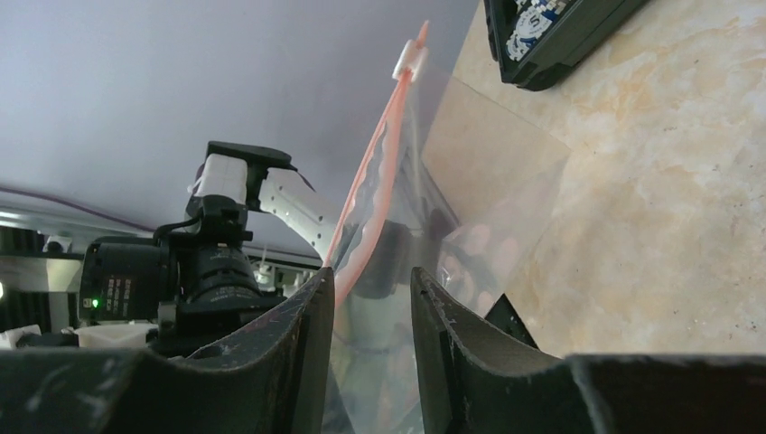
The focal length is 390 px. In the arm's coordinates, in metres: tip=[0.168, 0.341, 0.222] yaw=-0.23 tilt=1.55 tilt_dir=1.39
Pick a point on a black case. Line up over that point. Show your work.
Black case: at (592, 18)
Spot straight below the gripper: (732, 344)
Offset right in the image ≈ 0.048 m, after correcting for the viewing angle (in raw pixels, the point is left of the landing spot)
Offset up in the image ≈ 0.242 m
Image right, in the arm's axes = (cos(yaw), sin(yaw)) = (cos(-0.23), sin(-0.23)) = (0.974, -0.228)
Image up, in the arm's axes = (-sin(yaw), cos(yaw)) = (0.228, 0.974)
Move = offset right × image right + offset up × image up = 0.048 × (0.974, -0.228) + 0.242 × (0.228, 0.974) = (0.102, 0.225) m
Goal = tip + move = (0.168, 0.341) + (0.102, 0.225) = (0.270, 0.566) m
Distance to move = √(0.102² + 0.225²) = 0.247 m
Lined up already (within 0.02 m)? 0.247 ≥ 0.02, so no
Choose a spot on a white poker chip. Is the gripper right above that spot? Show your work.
White poker chip: at (533, 23)
Spot straight below the gripper: (732, 344)
Offset right in the image ≈ 0.017 m, after correcting for the viewing angle (in raw pixels, the point is left of the landing spot)
Offset up in the image ≈ 0.275 m
Image right, in the arm's axes = (cos(yaw), sin(yaw)) = (cos(-0.23), sin(-0.23)) = (0.974, -0.228)
Image up, in the arm's axes = (-sin(yaw), cos(yaw)) = (0.228, 0.974)
Move = offset right × image right + offset up × image up = 0.017 × (0.974, -0.228) + 0.275 × (0.228, 0.974) = (0.079, 0.264) m
Goal = tip + move = (0.168, 0.341) + (0.079, 0.264) = (0.247, 0.605) m
Distance to move = √(0.079² + 0.264²) = 0.276 m
Lined up (within 0.02 m)? 0.276 ≥ 0.02, so no
